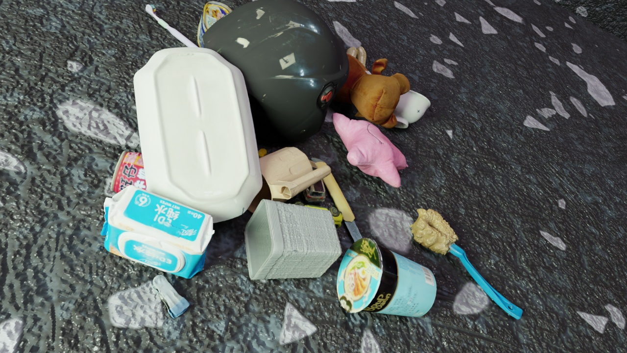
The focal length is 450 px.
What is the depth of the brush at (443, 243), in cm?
81.2
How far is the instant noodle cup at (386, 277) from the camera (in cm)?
67.4
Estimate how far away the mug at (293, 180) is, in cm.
71.1
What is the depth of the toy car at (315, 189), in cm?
79.2
